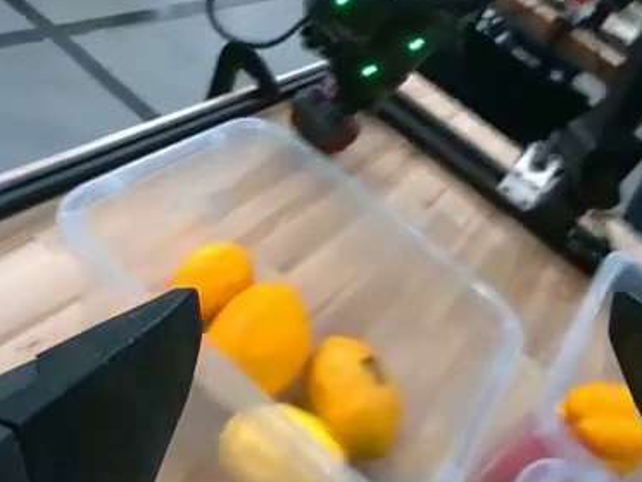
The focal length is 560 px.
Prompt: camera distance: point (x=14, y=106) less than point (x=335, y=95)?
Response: No.

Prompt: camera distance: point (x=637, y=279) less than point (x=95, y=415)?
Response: No.

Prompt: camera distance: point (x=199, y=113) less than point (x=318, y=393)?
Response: No.

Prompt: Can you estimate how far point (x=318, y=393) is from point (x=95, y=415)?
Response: About 338 mm.

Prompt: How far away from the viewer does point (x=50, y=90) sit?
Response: About 1934 mm.

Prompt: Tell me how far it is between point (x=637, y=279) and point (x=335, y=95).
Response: About 345 mm.

